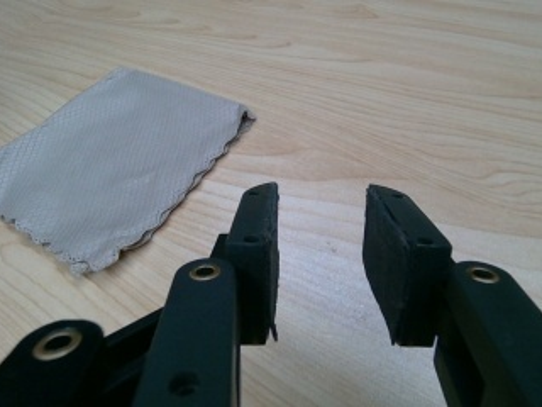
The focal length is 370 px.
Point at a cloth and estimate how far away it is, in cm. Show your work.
Position in the image: (87, 182)
Opposite edges: (19, 229), (220, 96)
Span in pixels = sqrt((220 - 19)^2 + (229 - 96)^2) = 241 px
Physical span ≈ 13.9 cm
Distance = focal length * physical span / span in pixels = 370 * 13.9 / 241 = 21.3 cm
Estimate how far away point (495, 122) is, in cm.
20.7
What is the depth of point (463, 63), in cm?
24.5
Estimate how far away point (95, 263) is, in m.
0.169
